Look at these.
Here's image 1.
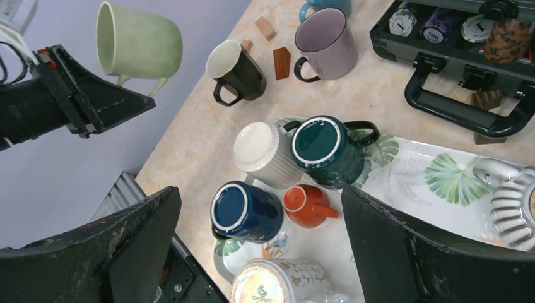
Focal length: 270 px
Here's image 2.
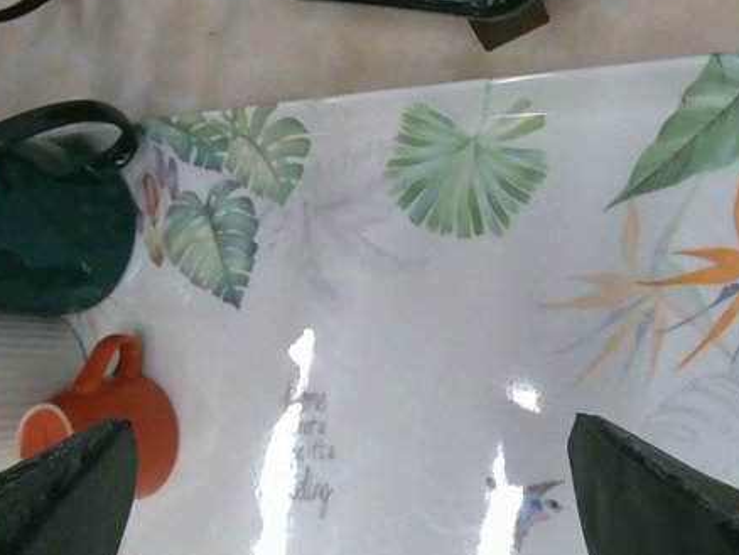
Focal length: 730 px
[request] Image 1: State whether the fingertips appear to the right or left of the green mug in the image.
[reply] right
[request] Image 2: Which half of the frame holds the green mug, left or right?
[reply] left
